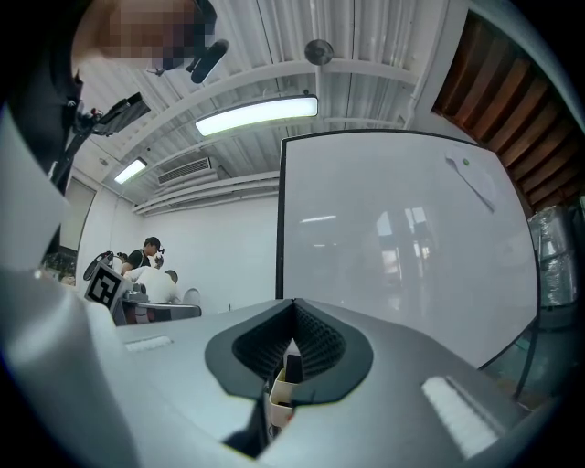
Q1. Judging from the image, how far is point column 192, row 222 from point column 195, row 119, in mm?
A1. About 2008 mm.

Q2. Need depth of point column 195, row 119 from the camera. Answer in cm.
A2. About 118.8 cm.

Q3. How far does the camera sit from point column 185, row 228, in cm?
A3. About 251.4 cm.

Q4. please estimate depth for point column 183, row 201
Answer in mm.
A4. About 2586 mm.

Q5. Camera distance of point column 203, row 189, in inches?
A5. About 84.0 in.

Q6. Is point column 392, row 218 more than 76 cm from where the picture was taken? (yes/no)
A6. No.

